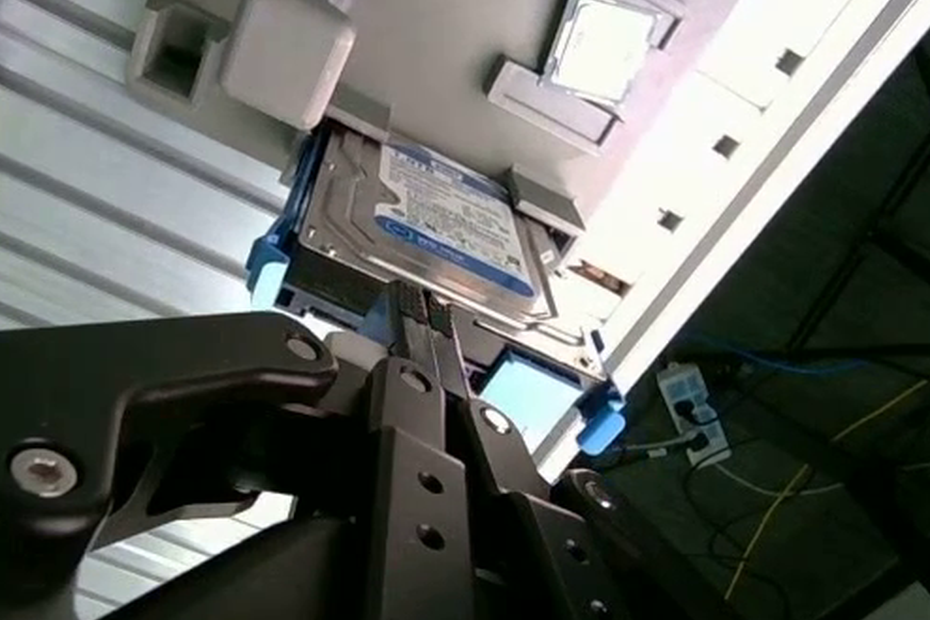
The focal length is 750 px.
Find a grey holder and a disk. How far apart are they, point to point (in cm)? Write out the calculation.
Grey holder: pixel (262, 49), depth ≈ 18.6 cm
Disk: pixel (432, 225), depth ≈ 25.5 cm
Gap in the image plane ≈ 5.7 cm
Depth gap = 25.5 - 18.6 = 6.9 cm
Total distance = √(gap in the image plane² + depth gap²) = √(5.7² + 6.9²) = 8.9 cm
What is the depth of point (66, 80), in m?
0.332
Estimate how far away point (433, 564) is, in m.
0.081
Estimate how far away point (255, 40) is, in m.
0.185
